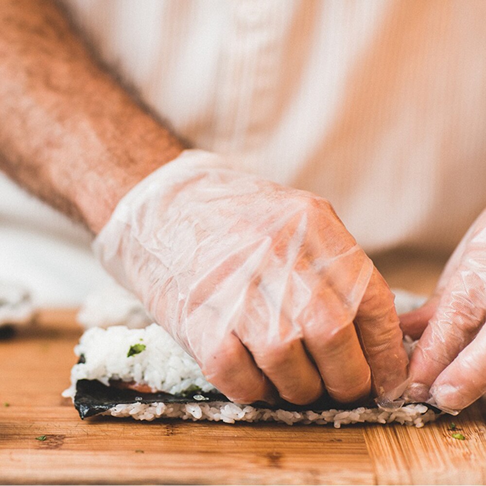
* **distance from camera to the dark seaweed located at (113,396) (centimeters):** 52
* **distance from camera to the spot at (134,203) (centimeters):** 55
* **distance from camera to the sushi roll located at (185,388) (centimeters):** 52
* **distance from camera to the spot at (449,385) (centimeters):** 49
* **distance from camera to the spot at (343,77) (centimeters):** 64
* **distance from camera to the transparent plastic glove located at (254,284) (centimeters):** 48
